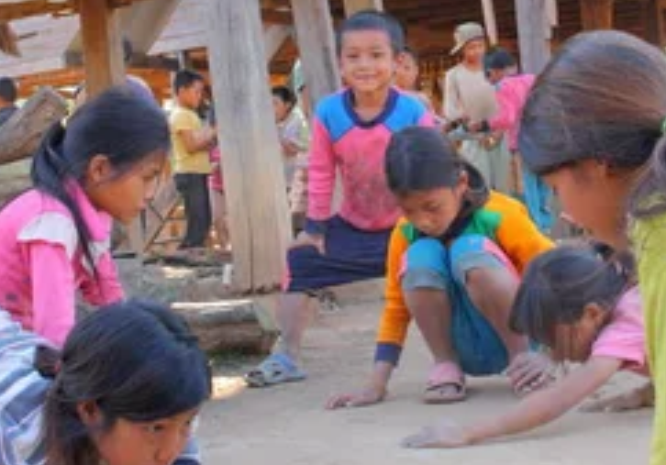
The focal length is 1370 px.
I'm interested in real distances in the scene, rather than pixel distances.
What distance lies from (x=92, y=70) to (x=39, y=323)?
21.8 ft

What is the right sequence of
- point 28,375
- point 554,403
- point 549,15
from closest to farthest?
1. point 28,375
2. point 554,403
3. point 549,15

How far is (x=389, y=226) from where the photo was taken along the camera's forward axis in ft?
16.7

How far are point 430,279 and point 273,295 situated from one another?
2.26 m

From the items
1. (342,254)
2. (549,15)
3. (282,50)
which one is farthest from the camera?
(282,50)

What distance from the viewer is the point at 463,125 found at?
388 inches

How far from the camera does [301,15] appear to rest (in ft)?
24.9

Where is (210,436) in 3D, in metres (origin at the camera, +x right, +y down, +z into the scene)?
(-0.37, 0.61, 4.17)

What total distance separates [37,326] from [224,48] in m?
3.39

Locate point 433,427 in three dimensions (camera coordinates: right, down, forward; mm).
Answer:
(268, 517, 3660)

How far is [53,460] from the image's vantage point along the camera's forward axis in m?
2.71

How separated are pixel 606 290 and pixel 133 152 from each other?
4.43 feet

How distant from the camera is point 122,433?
8.72 ft

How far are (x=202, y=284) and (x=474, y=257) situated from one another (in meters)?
2.81

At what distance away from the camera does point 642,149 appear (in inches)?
79.9

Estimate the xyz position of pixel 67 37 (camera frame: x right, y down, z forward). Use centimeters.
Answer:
(-317, -234, 1637)

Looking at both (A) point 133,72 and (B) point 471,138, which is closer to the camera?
(B) point 471,138

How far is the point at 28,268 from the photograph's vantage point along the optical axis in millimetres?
3394

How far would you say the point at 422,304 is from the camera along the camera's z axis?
14.3ft

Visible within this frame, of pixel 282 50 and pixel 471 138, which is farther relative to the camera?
pixel 282 50

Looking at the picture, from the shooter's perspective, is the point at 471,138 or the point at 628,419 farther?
the point at 471,138

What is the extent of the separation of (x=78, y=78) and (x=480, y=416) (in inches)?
574

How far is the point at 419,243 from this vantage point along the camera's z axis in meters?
4.40
